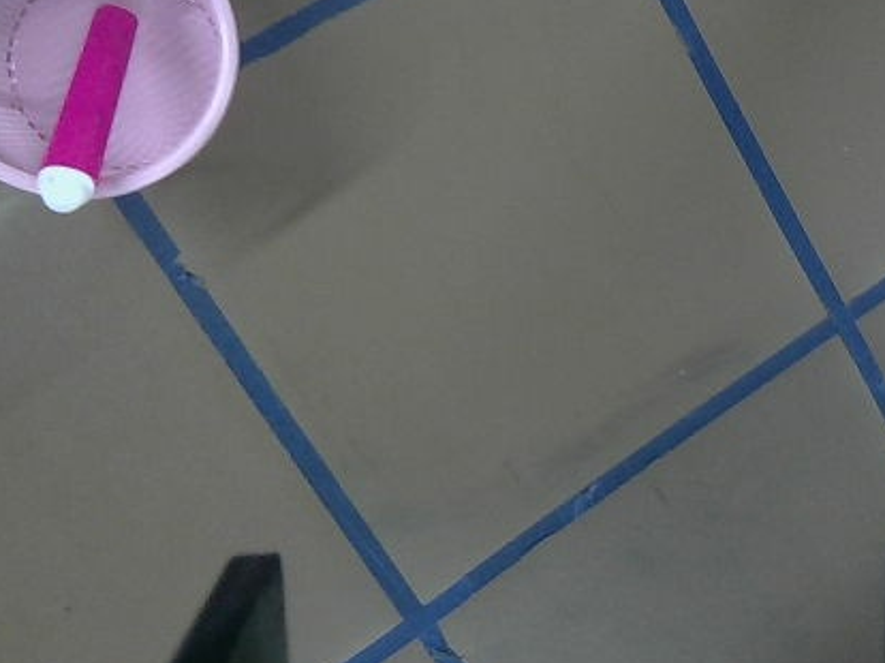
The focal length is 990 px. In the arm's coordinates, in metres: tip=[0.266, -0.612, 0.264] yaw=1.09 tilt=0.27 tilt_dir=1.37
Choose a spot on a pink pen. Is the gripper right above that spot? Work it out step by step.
Pink pen: at (67, 180)
Where the gripper would land: (373, 332)
Gap right in the picture: about -0.098 m
Gap up in the picture: about 0.065 m
Picture right, in the arm's axes = (cos(yaw), sin(yaw)) = (cos(1.09), sin(1.09)) = (0.462, 0.887)
Picture up, in the arm's axes = (-sin(yaw), cos(yaw)) = (-0.887, 0.462)
Move = gap right * picture right + gap up * picture up = -0.098 * (0.462, 0.887) + 0.065 * (-0.887, 0.462) = (-0.103, -0.057) m
Goal = tip + move = (0.266, -0.612) + (-0.103, -0.057) = (0.163, -0.669) m
Length of the move = sqrt((-0.103)^2 + (-0.057)^2) = 0.118 m
Lined up (within 0.02 m)? 0.118 >= 0.02, so no
